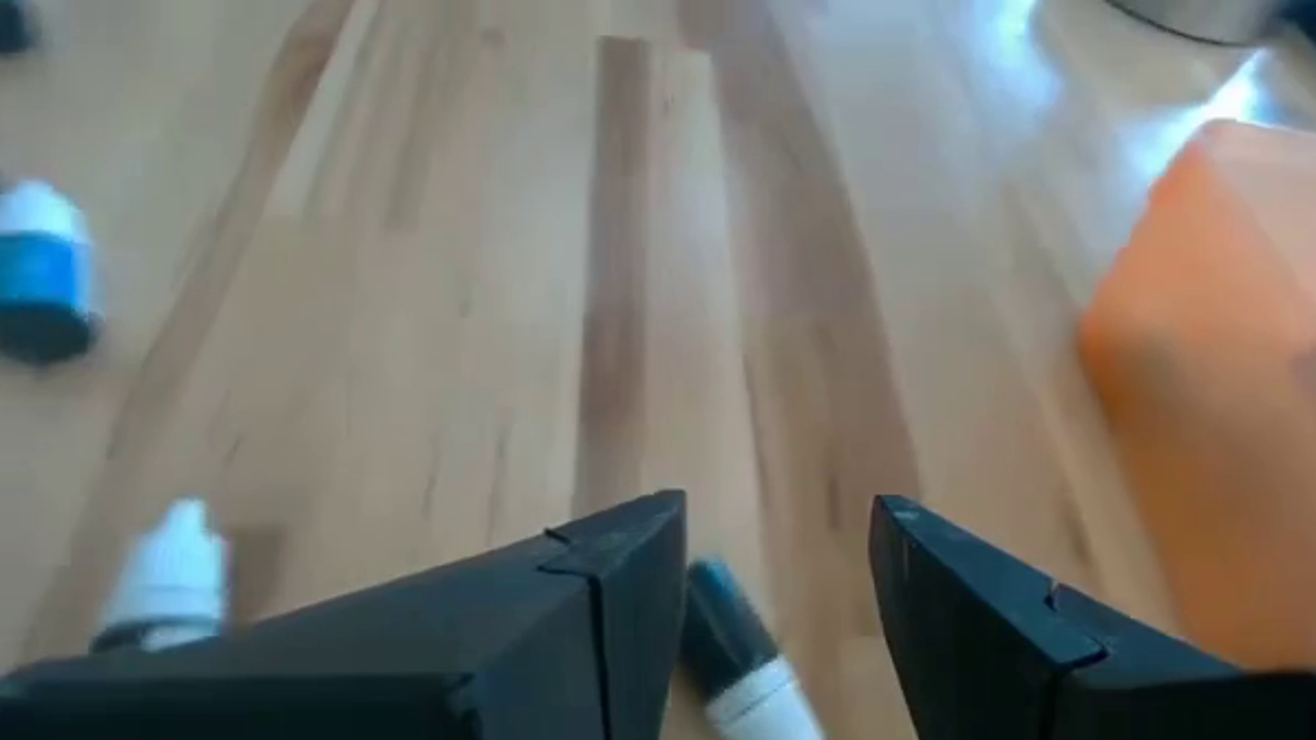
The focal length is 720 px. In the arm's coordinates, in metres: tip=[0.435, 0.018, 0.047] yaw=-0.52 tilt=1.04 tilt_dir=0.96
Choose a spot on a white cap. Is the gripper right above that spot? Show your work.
White cap: at (168, 593)
Spot straight below the gripper: (744, 619)
Error right in the picture ≈ -0.101 m
Error up in the picture ≈ -0.003 m
Picture right, in the arm's axes = (cos(yaw), sin(yaw)) = (cos(-0.52), sin(-0.52)) = (0.868, -0.497)
Picture up, in the arm's axes = (-sin(yaw), cos(yaw)) = (0.497, 0.868)
Move = error right × picture right + error up × picture up = -0.101 × (0.868, -0.497) + (-0.003) × (0.497, 0.868) = (-0.089, 0.048) m
New position = tip + move = (0.435, 0.018) + (-0.089, 0.048) = (0.346, 0.066) m
Distance to move = √((-0.089)² + 0.048²) = 0.101 m
Lined up (within 0.02 m)? 0.101 ≥ 0.02, so no
